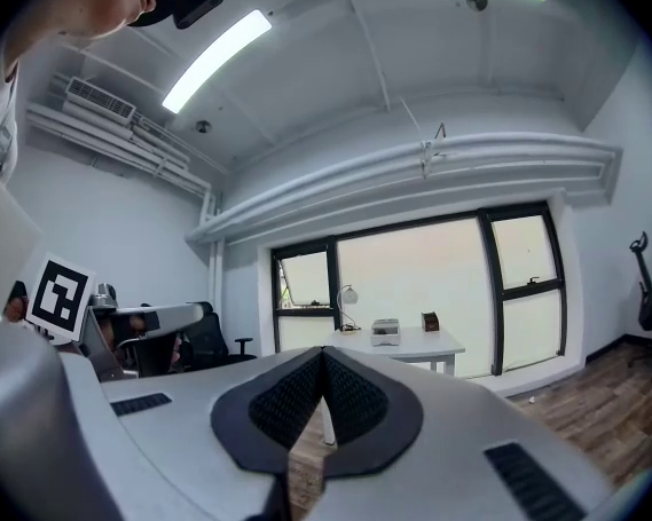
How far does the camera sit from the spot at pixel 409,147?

Maybe 1.02 m.

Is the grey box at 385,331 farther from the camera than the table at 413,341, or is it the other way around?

The grey box sits farther back.

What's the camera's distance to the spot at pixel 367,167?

Depth: 1.18 m.

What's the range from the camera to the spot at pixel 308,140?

I'd say 1.95 m.

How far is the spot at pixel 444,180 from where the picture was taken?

I'd say 1.35 m.

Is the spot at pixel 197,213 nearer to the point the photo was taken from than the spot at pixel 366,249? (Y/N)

N

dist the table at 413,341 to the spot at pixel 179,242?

They're about 3.00 m apart.

